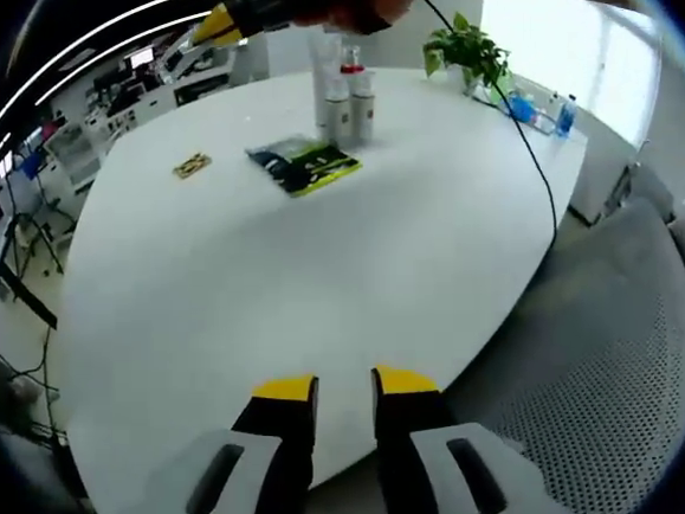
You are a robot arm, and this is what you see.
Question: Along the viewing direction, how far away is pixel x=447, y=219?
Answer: 26.8 cm.

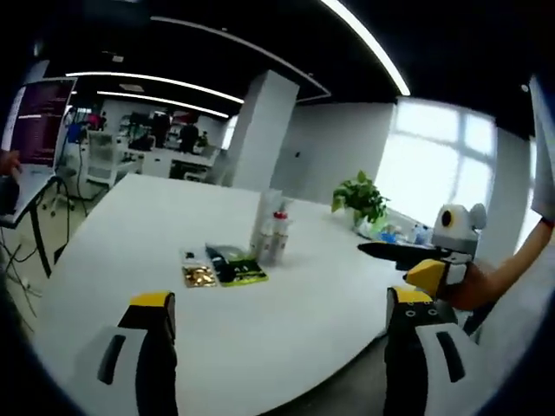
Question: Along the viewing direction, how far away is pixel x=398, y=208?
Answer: 207.0 cm.

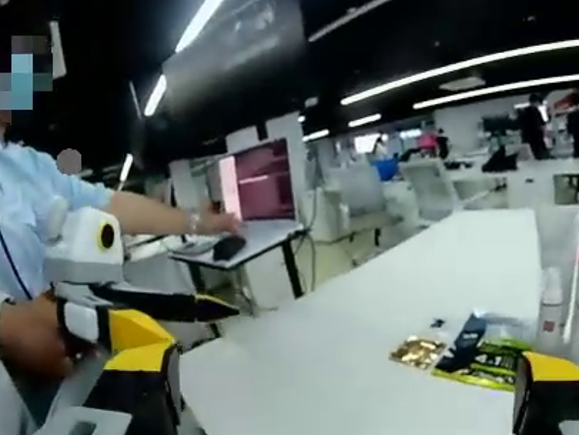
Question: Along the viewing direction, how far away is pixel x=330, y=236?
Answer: 368.1 cm.

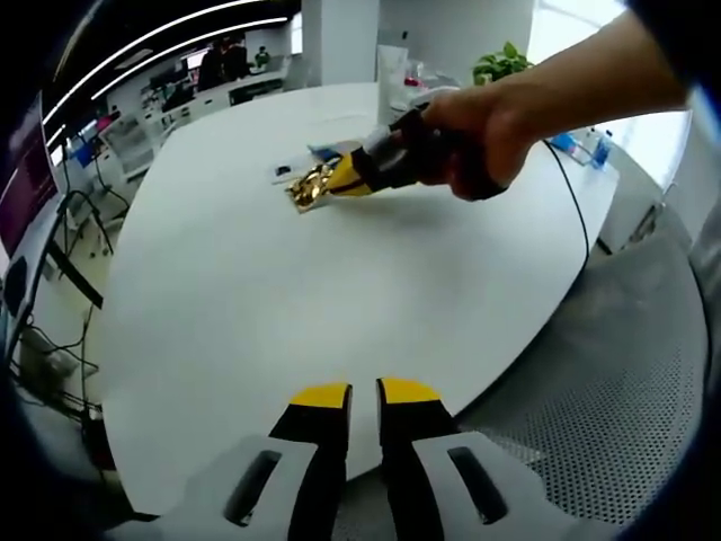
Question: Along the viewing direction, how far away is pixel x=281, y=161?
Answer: 34.2 cm.

